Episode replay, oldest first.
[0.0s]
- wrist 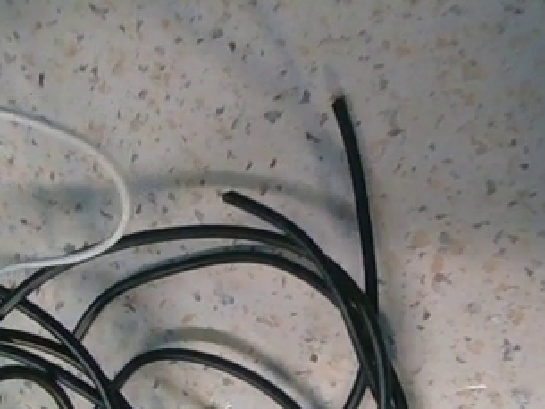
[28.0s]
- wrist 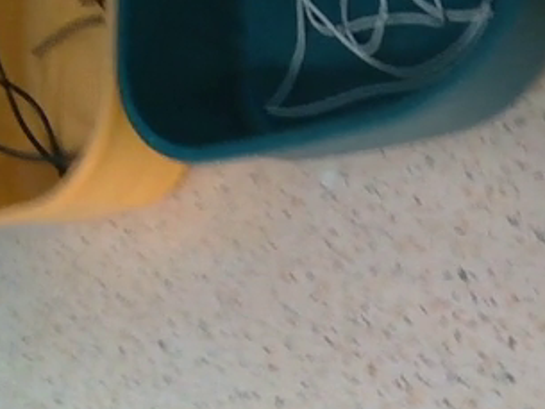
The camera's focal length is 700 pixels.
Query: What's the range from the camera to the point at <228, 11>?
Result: It's roughly 31.6 cm from the lens.
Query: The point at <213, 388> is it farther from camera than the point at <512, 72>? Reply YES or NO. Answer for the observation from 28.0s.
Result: YES
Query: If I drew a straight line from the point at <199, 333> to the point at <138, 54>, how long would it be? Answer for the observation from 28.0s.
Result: Just about 12.5 cm.
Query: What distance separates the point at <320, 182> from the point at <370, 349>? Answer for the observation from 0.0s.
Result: Straight line: 4.2 cm.
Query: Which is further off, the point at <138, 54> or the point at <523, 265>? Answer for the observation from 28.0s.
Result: I think the point at <138, 54>.
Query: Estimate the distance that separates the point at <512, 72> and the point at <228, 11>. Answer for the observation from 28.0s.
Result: Roughly 15.1 cm in a straight line.
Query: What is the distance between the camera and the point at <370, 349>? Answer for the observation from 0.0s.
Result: I'd say 15.7 cm.
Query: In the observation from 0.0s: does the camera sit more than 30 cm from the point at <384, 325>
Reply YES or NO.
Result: NO
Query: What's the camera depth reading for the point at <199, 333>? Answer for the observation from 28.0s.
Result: Depth: 32.2 cm.
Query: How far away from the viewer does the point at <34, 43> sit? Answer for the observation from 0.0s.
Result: It's 20.7 cm away.
